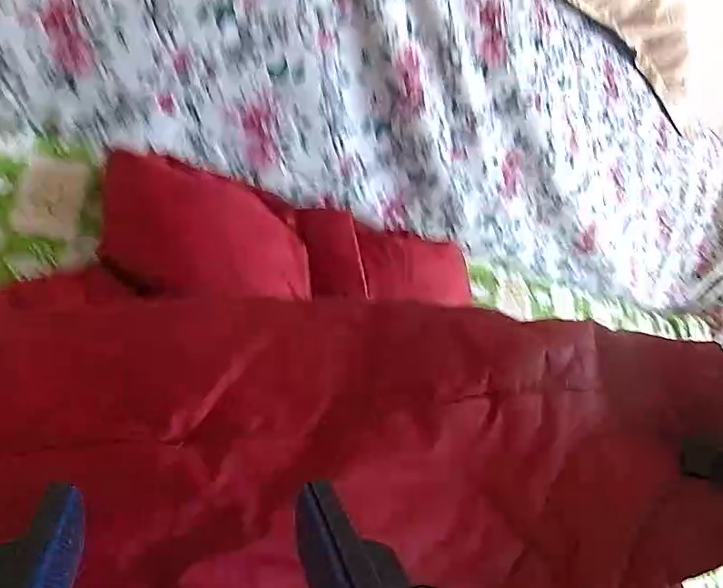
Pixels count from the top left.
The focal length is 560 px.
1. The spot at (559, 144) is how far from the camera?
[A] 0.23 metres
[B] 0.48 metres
[B]
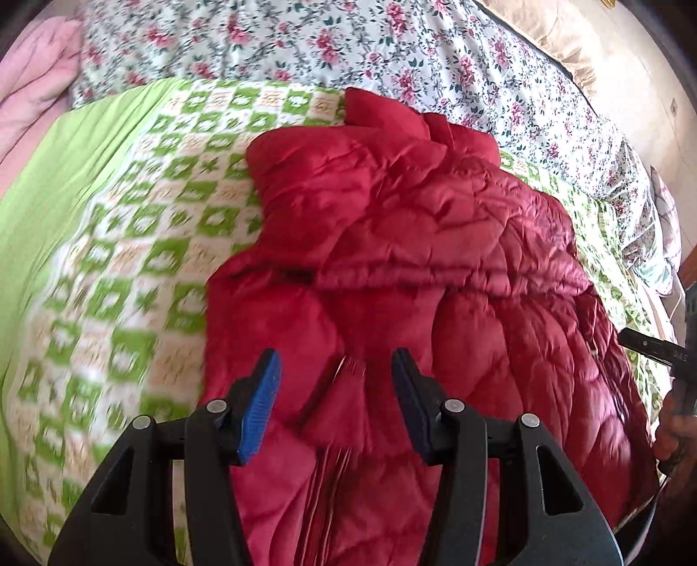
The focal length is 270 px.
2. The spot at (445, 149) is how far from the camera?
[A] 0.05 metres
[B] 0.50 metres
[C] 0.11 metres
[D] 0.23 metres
[D]
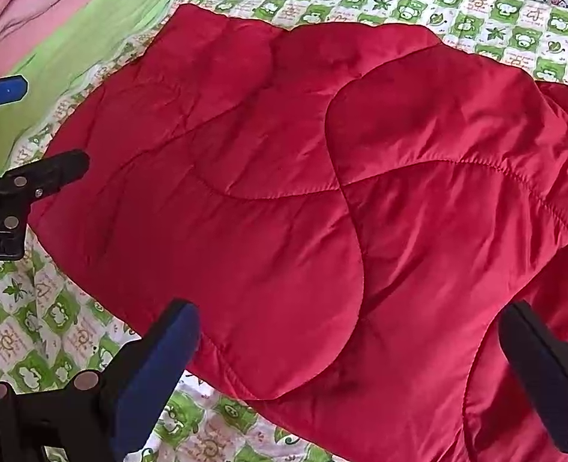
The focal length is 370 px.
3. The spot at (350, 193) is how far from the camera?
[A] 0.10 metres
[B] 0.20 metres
[B]
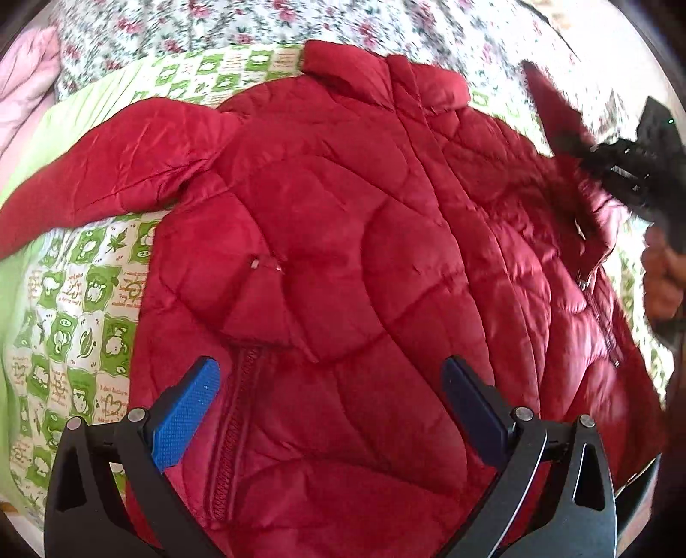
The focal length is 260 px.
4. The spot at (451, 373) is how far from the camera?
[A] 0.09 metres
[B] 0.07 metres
[A]
